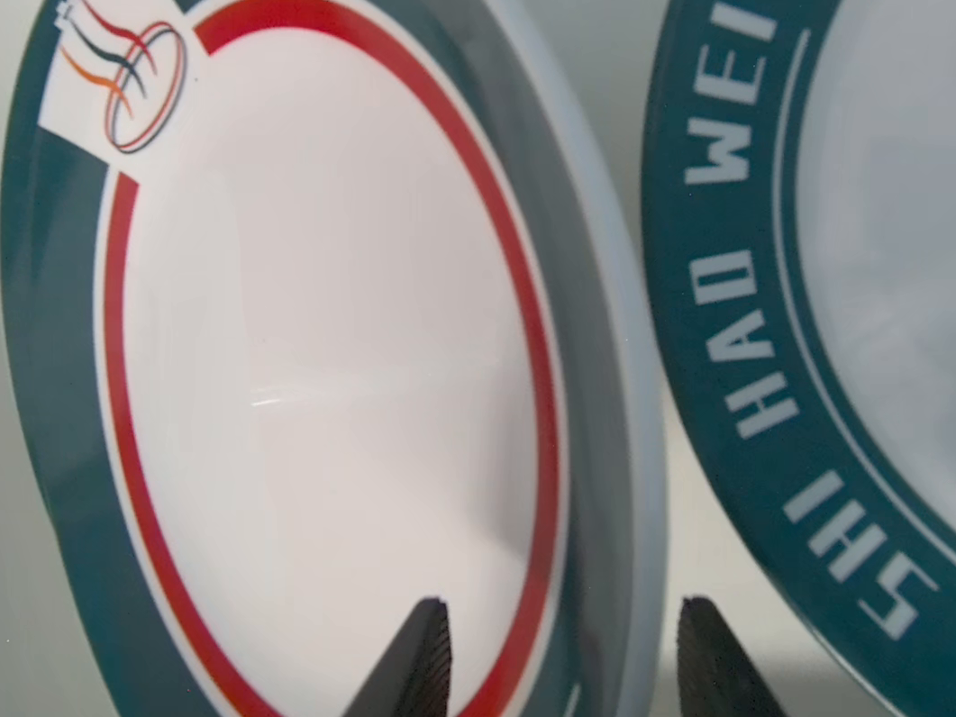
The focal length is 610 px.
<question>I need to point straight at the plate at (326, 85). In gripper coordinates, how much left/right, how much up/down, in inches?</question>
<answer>It's 1.9in to the left and 2.5in up.</answer>
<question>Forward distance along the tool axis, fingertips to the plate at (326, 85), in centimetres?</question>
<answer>Roughly 7.3cm ahead of the tips.</answer>
